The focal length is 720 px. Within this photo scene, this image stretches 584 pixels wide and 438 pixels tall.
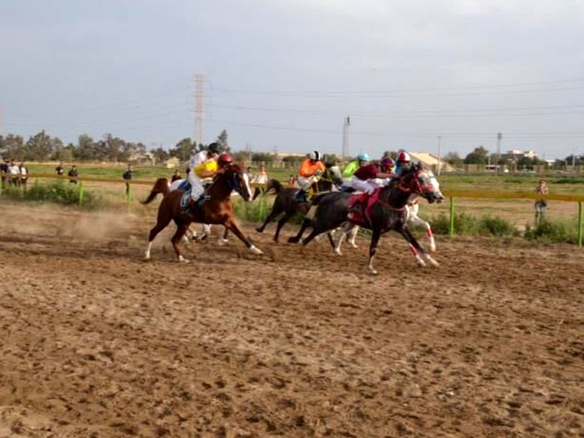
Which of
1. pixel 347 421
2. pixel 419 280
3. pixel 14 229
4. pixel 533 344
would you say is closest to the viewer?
pixel 347 421

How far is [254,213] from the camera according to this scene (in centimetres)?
2271

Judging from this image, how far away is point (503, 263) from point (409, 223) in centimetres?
330

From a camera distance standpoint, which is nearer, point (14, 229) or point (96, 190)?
point (14, 229)

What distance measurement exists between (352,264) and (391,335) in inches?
219

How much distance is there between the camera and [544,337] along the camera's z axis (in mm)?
8092

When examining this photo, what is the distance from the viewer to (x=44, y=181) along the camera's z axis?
103 feet

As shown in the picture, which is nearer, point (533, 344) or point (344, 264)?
point (533, 344)

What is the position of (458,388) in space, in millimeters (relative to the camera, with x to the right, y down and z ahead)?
(1465, 1491, 6314)

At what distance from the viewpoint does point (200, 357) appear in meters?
7.28

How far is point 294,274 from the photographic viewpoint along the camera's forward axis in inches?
488

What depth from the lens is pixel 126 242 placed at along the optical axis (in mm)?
17002

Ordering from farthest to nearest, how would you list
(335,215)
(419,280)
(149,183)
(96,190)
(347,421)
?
(96,190) > (149,183) > (335,215) > (419,280) > (347,421)

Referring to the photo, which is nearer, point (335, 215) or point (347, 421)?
point (347, 421)

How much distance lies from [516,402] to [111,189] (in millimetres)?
32651

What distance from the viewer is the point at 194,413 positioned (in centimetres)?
574

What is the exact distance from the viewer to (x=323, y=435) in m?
5.29

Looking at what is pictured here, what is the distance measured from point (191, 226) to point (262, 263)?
22.2 feet

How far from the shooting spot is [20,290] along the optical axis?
35.1 feet

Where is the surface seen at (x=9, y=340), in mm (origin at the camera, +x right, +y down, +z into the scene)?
(-3071, 1326, 7853)

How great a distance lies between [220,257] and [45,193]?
653 inches

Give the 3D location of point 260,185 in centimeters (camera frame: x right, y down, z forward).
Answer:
(-91, -95, 2069)

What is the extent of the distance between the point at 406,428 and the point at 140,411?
6.93 feet
